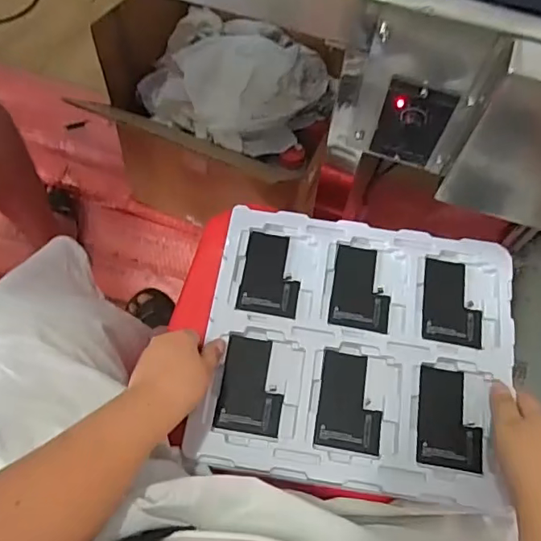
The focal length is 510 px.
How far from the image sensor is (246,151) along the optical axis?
34.11 inches

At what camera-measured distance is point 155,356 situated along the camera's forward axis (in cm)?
44.2

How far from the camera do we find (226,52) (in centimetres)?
86.0

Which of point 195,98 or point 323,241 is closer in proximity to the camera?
point 323,241

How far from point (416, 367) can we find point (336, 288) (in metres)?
0.117

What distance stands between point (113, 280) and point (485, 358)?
0.773 metres

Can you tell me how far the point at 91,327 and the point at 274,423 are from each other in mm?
203

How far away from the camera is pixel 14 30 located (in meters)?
1.303

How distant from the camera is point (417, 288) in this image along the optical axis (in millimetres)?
557

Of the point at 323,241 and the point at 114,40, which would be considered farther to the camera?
the point at 114,40

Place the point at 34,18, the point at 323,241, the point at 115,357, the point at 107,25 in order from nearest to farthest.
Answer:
the point at 115,357 → the point at 323,241 → the point at 107,25 → the point at 34,18

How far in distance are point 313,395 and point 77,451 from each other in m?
0.247

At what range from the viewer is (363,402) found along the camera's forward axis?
1.677 feet

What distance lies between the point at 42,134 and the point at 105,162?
17.0 cm

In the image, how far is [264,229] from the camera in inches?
22.84

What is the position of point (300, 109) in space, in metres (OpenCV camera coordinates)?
(0.053, -0.285, 0.901)

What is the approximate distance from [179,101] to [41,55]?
2.054ft

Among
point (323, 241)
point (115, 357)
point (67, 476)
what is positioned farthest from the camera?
point (323, 241)

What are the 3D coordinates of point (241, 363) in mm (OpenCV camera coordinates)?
(-29, 96, 520)

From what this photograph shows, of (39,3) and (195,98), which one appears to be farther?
(39,3)

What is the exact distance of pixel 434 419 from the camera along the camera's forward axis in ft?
1.645

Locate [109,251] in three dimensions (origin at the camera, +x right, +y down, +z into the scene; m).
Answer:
(-0.346, -0.040, 1.089)

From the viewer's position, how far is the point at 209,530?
392 millimetres
